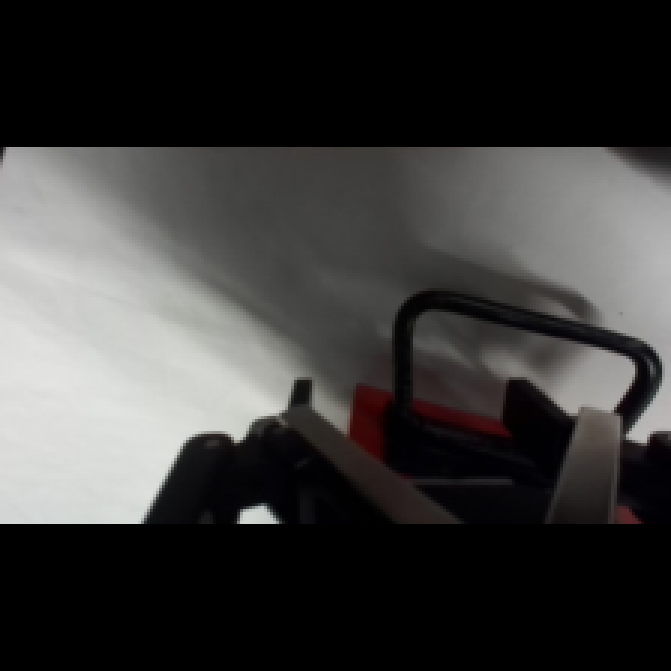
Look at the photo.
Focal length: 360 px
please estimate depth for pixel x=480, y=357
Answer in cm. Leave out the unit. 19
Which is farther away in this picture, pixel x=280, y=208 or pixel x=235, y=471? pixel x=280, y=208
Compute the depth of pixel x=295, y=438 in camera coordinates. Answer in cm. Leave out the unit. 10
Please estimate how far pixel x=399, y=339 lies from pixel x=480, y=357. Answer in cm. Leave out the unit. 5
In three-dimensional space, how far apart are pixel x=543, y=298 and pixel x=295, y=438? Answer in cm. Leave out the unit. 14
